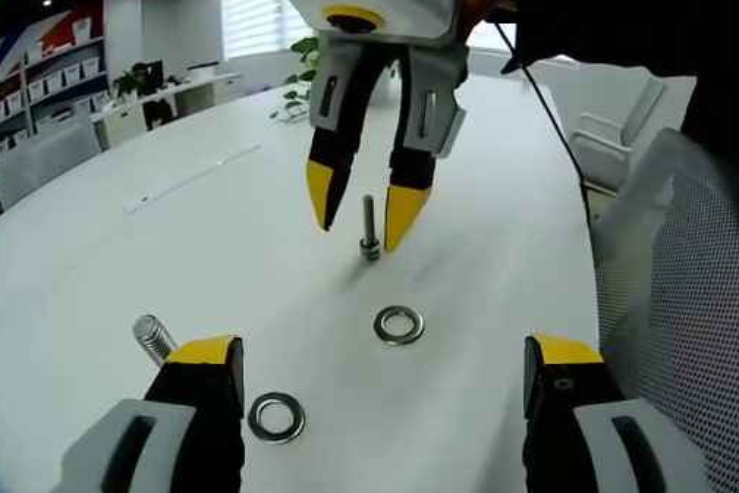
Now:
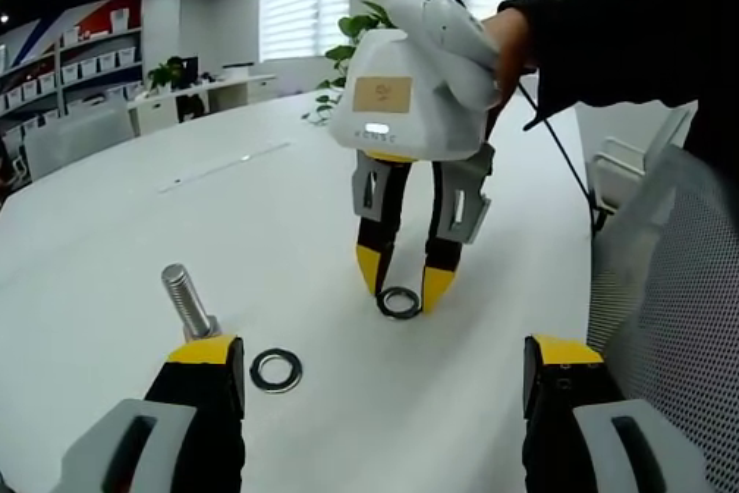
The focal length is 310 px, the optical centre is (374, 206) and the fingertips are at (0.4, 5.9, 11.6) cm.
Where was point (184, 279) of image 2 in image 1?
[158, 332]
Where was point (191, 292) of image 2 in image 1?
[166, 340]
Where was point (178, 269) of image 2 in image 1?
[150, 322]
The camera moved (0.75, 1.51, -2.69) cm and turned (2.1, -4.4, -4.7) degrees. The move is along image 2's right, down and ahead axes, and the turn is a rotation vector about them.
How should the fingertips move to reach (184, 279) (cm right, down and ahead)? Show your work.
In image 1: (158, 332)
Lens distortion: too large to triangulate
Estimated depth ≈ 16.4 cm
Right of the camera ≈ -11.9 cm
Down from the camera ≈ 4.6 cm
From the fingertips = (right, down, depth) − fingertips = (-11.9, 4.6, 16.4) − (0.4, 5.9, 11.6) = (-12.3, -1.3, 4.8) cm
Between the fingers? no
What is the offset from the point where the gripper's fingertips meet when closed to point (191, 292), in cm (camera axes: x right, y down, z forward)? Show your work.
In image 1: (166, 340)
Lens distortion: too large to triangulate
Estimated depth ≈ 17.1 cm
Right of the camera ≈ -11.9 cm
Down from the camera ≈ 5.6 cm
From the fingertips = (right, down, depth) − fingertips = (-11.9, 5.6, 17.1) − (0.4, 5.9, 11.6) = (-12.3, -0.3, 5.5) cm
Between the fingers? no
